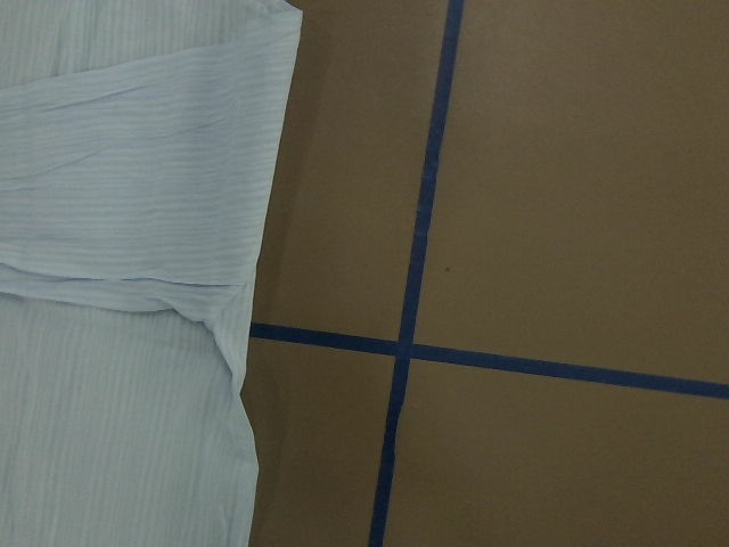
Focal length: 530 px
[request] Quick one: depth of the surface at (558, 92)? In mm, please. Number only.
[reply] 343
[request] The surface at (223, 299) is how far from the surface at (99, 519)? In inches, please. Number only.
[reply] 7
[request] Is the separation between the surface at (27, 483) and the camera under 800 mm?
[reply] Yes
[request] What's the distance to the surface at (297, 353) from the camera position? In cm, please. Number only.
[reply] 35
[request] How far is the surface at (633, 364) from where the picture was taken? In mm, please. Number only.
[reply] 345
